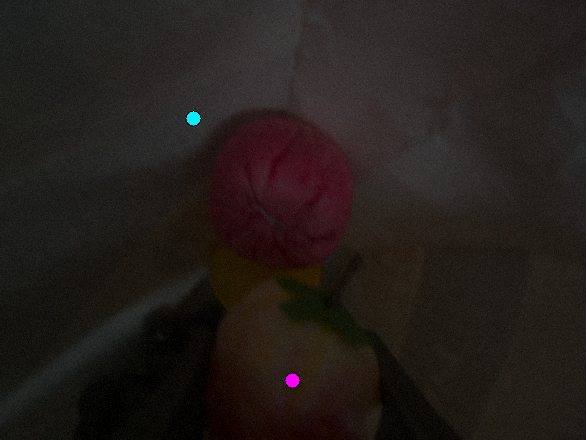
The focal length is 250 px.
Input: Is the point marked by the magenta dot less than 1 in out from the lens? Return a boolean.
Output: False
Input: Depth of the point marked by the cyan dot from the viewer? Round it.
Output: The depth of the point marked by the cyan dot is 4 in.
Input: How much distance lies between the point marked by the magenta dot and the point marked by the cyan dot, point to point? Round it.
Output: distance from the point marked by the magenta dot to the point marked by the cyan dot is roughly 4 in
